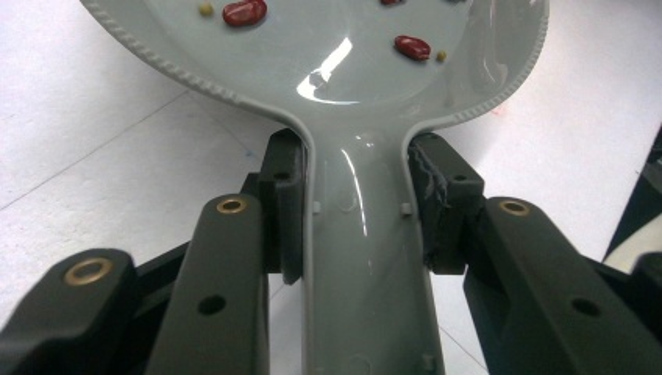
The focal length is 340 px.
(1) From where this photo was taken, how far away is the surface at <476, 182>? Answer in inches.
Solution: It's 2.9 inches away.
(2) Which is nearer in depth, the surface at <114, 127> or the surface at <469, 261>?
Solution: The surface at <469, 261>, I think.
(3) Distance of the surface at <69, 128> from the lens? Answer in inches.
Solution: The surface at <69, 128> sits about 5.4 inches away.
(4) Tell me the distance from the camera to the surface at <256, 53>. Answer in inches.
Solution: It's 4.7 inches away.
